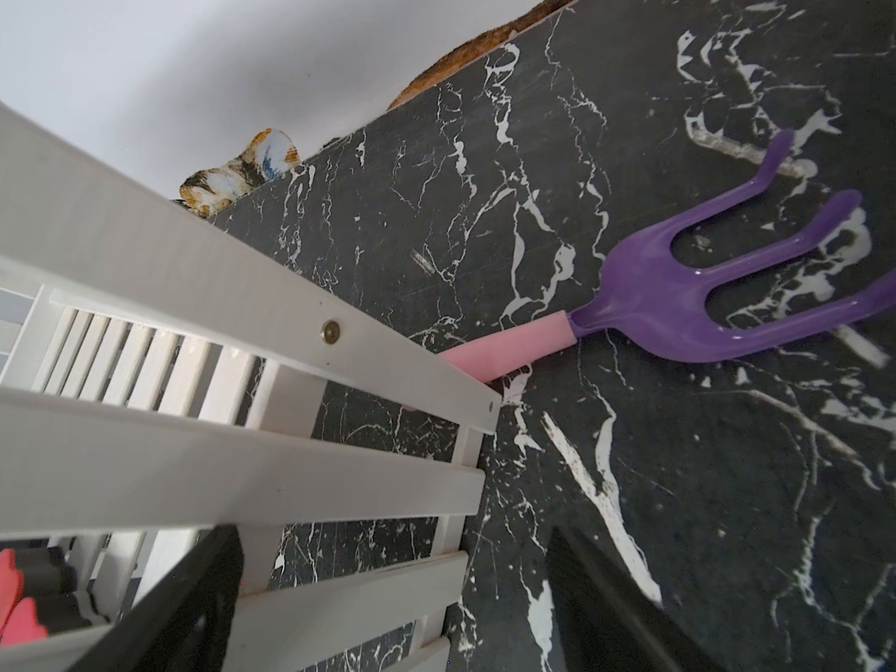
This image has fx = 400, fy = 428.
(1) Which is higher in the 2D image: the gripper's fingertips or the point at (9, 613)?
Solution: The gripper's fingertips.
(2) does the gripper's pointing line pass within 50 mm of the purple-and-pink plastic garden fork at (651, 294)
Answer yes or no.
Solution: No.
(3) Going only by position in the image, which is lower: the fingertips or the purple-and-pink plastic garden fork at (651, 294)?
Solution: The fingertips.
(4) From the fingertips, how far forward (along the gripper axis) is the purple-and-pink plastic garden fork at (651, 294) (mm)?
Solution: 110
